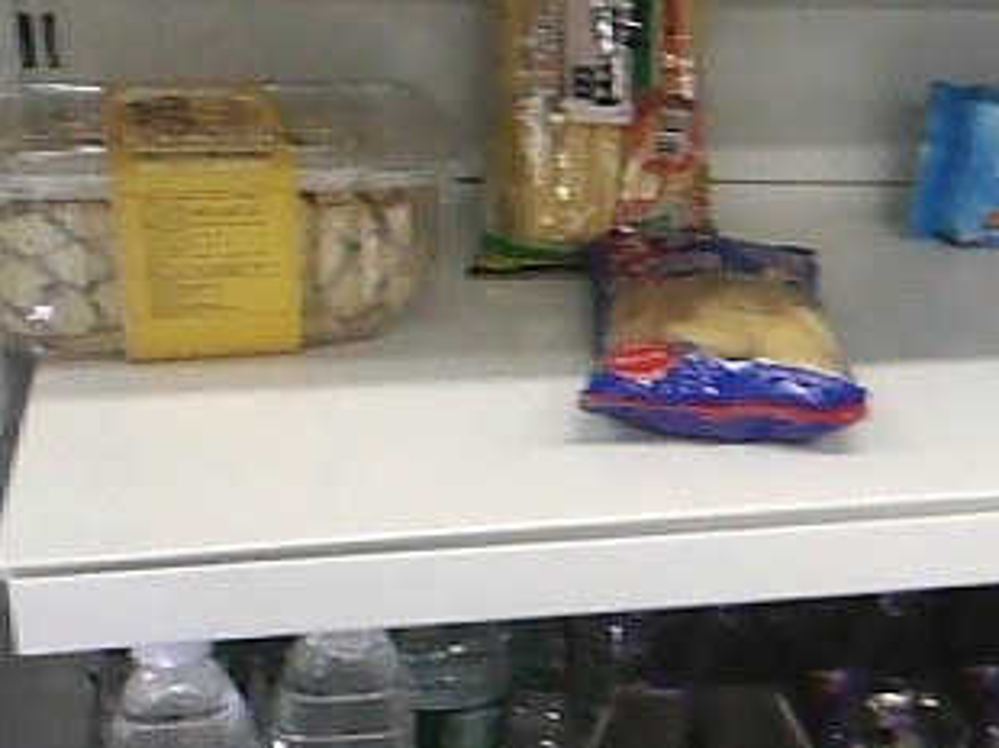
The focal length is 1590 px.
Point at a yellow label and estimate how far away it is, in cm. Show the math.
Location: (211, 211)
Edges: (118, 226), (301, 209)
Apparent size = √((301 - 118)² + (226 - 209)²) = 184 px
Physical size ≈ 7.2 cm
Depth = focal length × physical size / apparent size = 1590 × 7.2 / 184 = 62.2 cm
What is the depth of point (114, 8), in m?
0.807
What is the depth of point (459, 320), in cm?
75.1
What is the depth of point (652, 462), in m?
0.626
